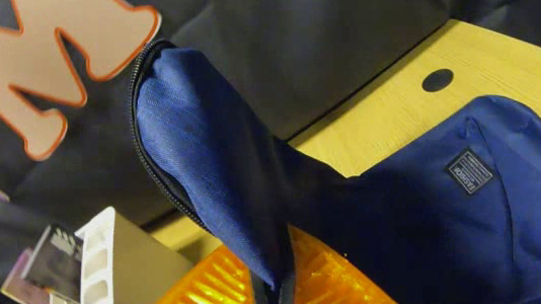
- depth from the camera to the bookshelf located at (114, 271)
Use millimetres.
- The camera is 383 mm from the bookshelf located at (114, 271).
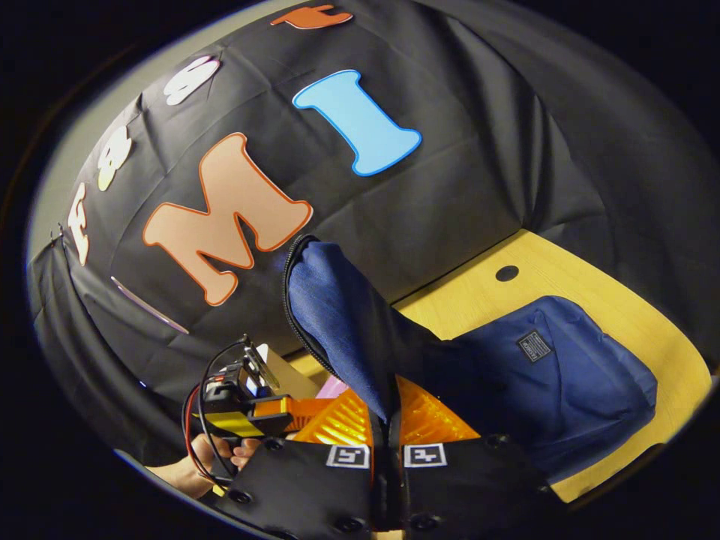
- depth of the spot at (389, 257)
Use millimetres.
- The camera is 541 mm from the spot at (389, 257).
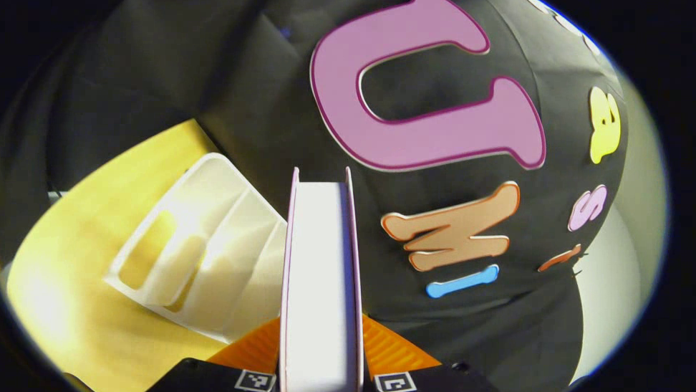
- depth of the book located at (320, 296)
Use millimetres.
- The camera is 100 mm from the book located at (320, 296).
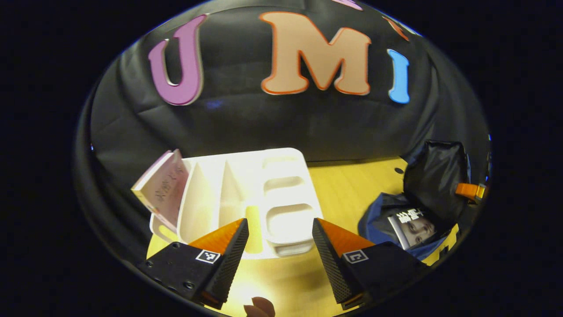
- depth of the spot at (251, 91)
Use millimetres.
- The camera is 338 mm from the spot at (251, 91).
